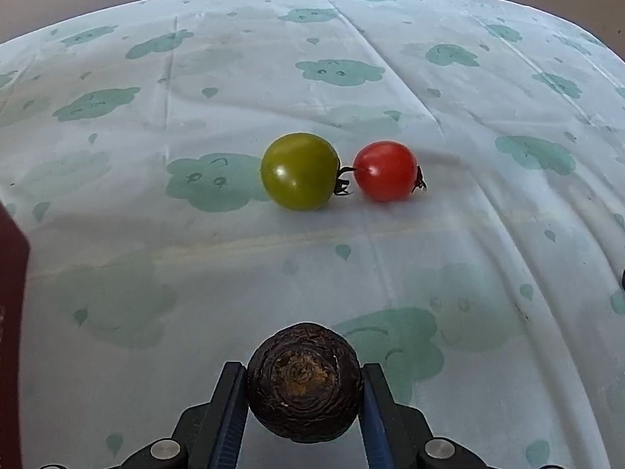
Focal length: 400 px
1. In the frame, which way do you look from the dark wrinkled round fruit at (304, 380) to find the green tomato at (300, 166): down or up?
[1] up
[2] down
1
2. Take the red tomato at (386, 168) as the reference point: in the frame, is the dark wrinkled round fruit at (304, 380) up or down from it?
[1] up
[2] down
2
3. In camera depth, does carrying the dark wrinkled round fruit at (304, 380) to the green tomato at (300, 166) take it farther from the lens or closer to the lens?
[1] closer
[2] farther
2
4. Is the green tomato at (300, 166) narrow enough for gripper fingers that max out at 0.016 metres?
[1] No
[2] Yes
1
5. Can you confirm whether the dark wrinkled round fruit at (304, 380) is wider than 0.074 metres?
[1] No
[2] Yes
1
6. which direction in depth does the red tomato at (386, 168) travel to get to the dark wrinkled round fruit at (304, 380): farther from the camera or closer to it?
[1] farther
[2] closer
2
